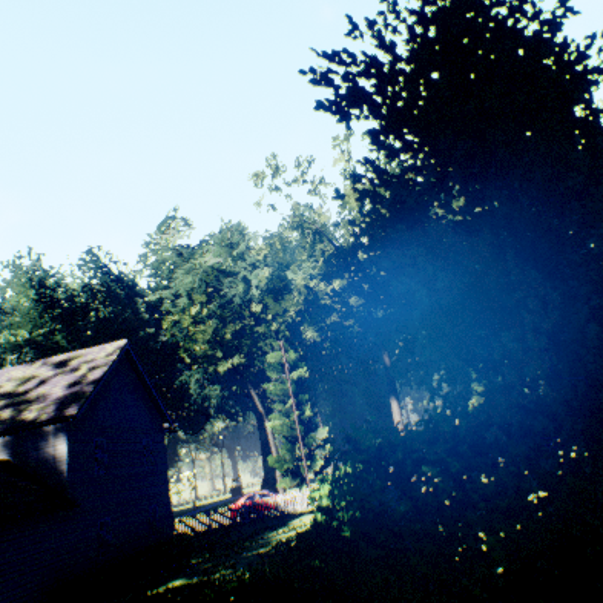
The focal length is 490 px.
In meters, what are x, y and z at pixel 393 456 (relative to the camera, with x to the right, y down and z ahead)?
(1.15, 1.90, 6.17)

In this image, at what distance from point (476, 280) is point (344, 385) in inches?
3000

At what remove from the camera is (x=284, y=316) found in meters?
62.7

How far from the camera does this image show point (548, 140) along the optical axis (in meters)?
4.38

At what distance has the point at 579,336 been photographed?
464 centimetres

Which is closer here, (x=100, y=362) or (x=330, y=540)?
(x=330, y=540)

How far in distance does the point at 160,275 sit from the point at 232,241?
41.0 ft

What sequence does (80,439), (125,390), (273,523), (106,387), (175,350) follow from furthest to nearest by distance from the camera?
(175,350) > (273,523) > (125,390) > (106,387) > (80,439)

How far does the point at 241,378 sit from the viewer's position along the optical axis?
69597mm

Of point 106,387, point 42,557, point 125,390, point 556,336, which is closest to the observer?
point 556,336

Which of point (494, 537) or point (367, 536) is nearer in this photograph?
point (494, 537)

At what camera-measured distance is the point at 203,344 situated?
6437cm

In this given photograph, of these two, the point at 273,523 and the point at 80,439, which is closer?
the point at 80,439

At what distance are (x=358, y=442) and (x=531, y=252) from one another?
3158 mm

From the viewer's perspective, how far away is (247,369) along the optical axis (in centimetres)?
6111

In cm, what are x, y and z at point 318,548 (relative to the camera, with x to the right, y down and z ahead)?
(27, 366, 760)

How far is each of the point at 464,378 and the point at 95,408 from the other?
22.0m

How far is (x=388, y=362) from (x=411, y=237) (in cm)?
2840

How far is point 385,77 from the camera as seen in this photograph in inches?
216

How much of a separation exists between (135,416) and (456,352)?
83.5ft

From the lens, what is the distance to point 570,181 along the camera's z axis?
4.47 metres

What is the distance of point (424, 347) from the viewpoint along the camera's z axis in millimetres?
5891

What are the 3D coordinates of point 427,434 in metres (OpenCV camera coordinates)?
(1.59, 1.66, 6.25)
